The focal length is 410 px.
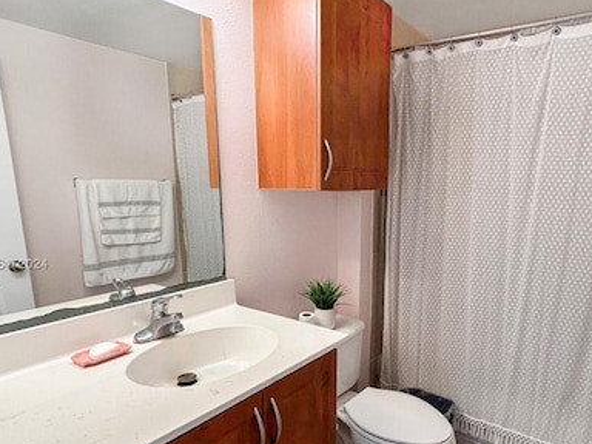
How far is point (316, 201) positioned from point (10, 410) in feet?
4.54

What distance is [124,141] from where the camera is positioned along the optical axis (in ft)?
4.32

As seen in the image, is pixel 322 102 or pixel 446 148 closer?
pixel 322 102

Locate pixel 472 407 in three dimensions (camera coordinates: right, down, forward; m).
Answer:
(0.88, 0.92, 1.85)

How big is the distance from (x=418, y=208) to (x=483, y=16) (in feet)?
3.44

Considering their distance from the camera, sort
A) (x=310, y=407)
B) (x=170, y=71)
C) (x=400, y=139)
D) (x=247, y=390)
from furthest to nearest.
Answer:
(x=400, y=139) > (x=170, y=71) > (x=310, y=407) > (x=247, y=390)

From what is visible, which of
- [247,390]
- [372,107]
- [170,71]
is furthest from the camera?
[372,107]

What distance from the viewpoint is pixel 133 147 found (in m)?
1.34

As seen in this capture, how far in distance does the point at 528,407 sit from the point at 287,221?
1.39 metres

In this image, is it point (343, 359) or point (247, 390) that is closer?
point (247, 390)

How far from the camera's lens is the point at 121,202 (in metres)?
1.32

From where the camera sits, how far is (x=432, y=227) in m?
1.92

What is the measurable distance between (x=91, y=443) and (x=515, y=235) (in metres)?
1.65

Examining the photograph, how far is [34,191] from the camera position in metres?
1.14

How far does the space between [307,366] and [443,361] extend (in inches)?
44.4

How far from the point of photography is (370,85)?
65.2 inches

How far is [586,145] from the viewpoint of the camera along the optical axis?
1484 mm

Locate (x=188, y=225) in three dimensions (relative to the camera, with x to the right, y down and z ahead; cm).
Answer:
(-36, 2, 149)

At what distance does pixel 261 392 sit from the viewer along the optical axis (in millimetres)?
972

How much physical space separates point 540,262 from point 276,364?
1230mm

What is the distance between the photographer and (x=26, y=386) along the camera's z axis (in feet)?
3.33

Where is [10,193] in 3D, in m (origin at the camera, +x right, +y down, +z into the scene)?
(-0.68, -0.06, 1.10)

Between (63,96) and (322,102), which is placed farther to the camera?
(322,102)
